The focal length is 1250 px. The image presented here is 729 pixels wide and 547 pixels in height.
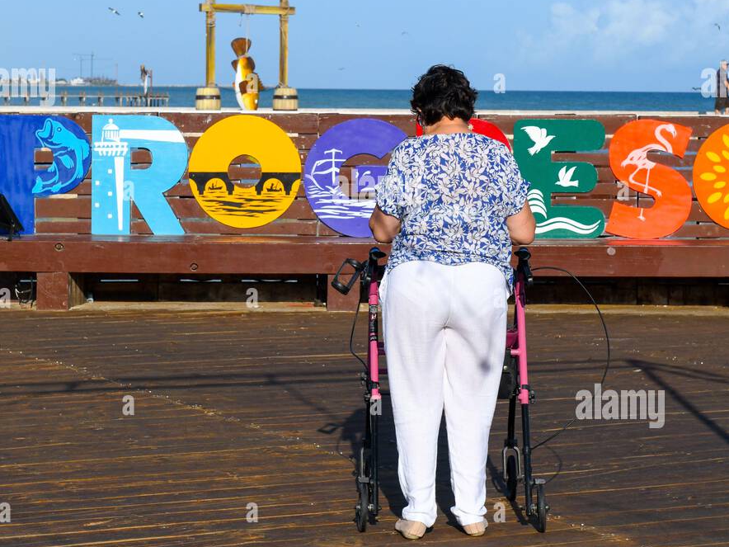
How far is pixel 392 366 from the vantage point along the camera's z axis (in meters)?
4.74

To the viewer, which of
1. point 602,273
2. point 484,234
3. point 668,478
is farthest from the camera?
point 602,273

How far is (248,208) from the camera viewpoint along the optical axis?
34.7 feet

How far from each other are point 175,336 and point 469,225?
4.89 meters

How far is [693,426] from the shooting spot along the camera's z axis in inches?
260

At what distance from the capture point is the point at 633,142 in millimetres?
10741

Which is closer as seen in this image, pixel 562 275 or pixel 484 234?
pixel 484 234

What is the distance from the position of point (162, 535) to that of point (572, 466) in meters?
2.05

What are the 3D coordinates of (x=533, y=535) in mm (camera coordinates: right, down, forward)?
(650, 1009, 4833)

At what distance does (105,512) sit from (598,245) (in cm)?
602

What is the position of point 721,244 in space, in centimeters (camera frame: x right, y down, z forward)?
(294, -24, 1022)

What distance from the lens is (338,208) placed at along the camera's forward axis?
10.6 metres

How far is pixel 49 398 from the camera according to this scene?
23.3ft

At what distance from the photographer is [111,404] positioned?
275 inches

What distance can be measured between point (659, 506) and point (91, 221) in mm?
6553

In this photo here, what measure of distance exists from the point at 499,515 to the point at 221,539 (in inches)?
44.6

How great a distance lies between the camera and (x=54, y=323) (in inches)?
378

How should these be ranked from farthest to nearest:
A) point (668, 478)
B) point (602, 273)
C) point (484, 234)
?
point (602, 273), point (668, 478), point (484, 234)

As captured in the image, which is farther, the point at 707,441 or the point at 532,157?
the point at 532,157

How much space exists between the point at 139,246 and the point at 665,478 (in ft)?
17.9

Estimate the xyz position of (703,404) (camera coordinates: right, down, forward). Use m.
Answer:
(1.93, 0.75, 7.10)

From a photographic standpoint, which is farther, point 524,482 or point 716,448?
point 716,448

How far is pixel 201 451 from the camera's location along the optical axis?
606 cm
